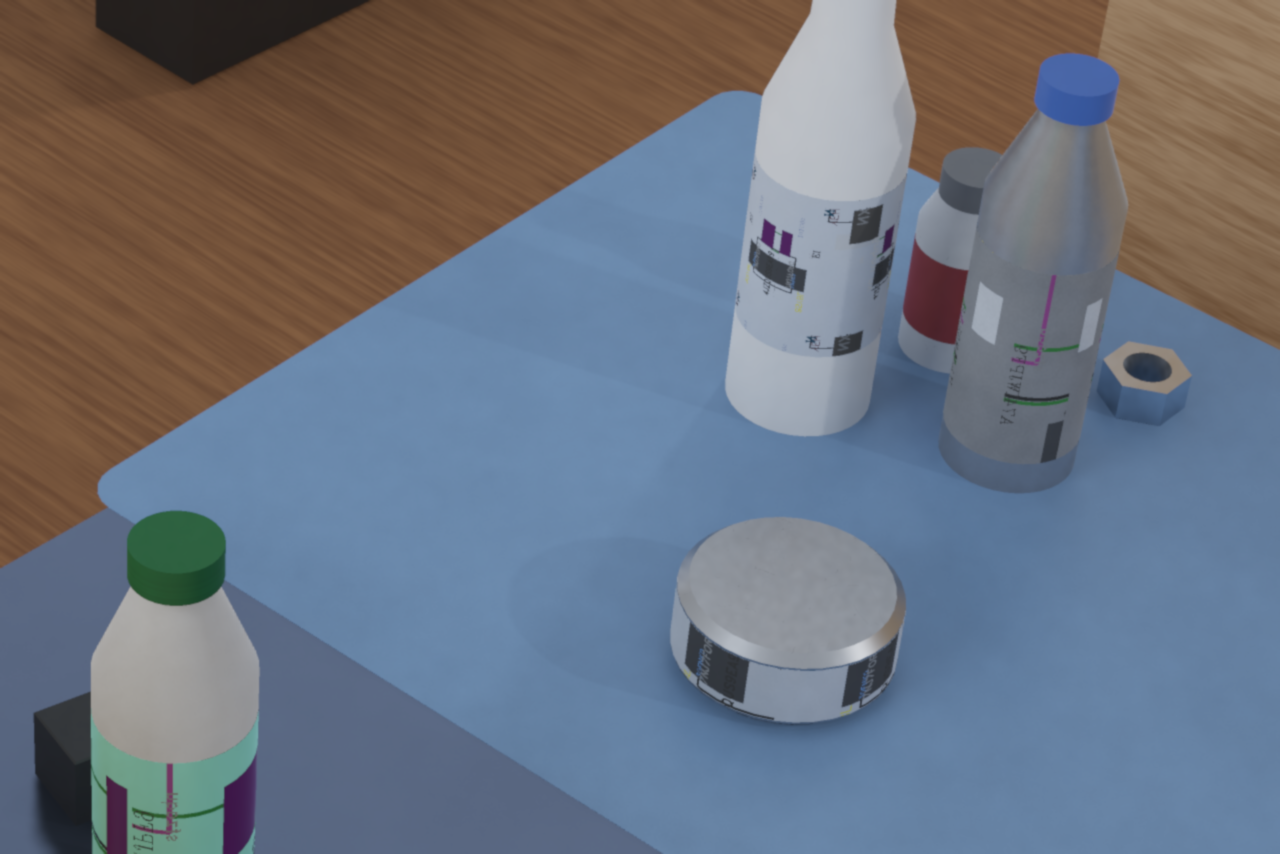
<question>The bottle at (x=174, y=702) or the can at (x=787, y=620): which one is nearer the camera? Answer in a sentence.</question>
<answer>It looks like the bottle is nearer.</answer>
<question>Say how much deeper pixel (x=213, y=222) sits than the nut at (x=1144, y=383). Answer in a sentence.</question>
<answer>Pixel (x=213, y=222) is farther by 1.23 m.</answer>
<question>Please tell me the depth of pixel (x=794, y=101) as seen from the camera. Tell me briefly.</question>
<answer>Estimated at 1.32 m.</answer>
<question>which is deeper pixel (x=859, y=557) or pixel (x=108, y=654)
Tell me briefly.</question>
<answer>pixel (x=859, y=557)</answer>
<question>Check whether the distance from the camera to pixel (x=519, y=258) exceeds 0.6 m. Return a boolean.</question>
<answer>True</answer>
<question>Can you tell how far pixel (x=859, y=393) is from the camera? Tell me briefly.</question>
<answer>Maybe 1.40 m.</answer>
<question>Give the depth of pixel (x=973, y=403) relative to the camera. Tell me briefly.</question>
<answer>Around 1.37 m.</answer>
